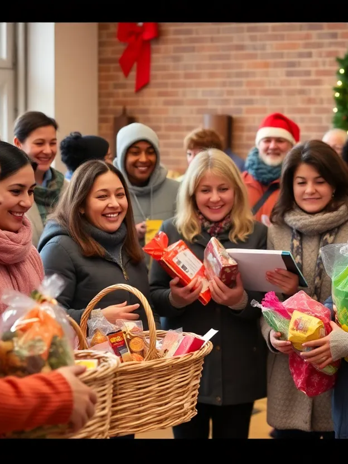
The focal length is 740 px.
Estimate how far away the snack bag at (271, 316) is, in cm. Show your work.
Edge pixels: (253, 300), (286, 340)
Real size ≈ 16.9 cm
Size in pixels = sqrt((286 - 253)^2 + (340 - 300)^2) = 52 px
Depth = focal length * real size / size in pixels = 740 * 16.9 / 52 = 240.5 cm
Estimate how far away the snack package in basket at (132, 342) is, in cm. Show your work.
Edge pixels: (124, 319), (143, 360)
Real size ≈ 13.2 cm
Size in pixels = sqrt((143 - 124)^2 + (360 - 319)^2) = 45 px
Depth = focal length * real size / size in pixels = 740 * 13.2 / 45 = 217.1 cm
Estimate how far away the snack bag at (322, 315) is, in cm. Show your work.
Edge pixels: (302, 290), (321, 370)
Real size ≈ 26.3 cm
Size in pixels = sqrt((321 - 302)^2 + (370 - 290)^2) = 82 px
Depth = focal length * real size / size in pixels = 740 * 26.3 / 82 = 237.3 cm
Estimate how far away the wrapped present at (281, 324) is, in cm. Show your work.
Edge pixels: (270, 291), (323, 392)
Real size ≈ 37.1 cm
Size in pixels = sqrt((323 - 270)^2 + (392 - 291)^2) = 114 px
Depth = focal length * real size / size in pixels = 740 * 37.1 / 114 = 240.8 cm
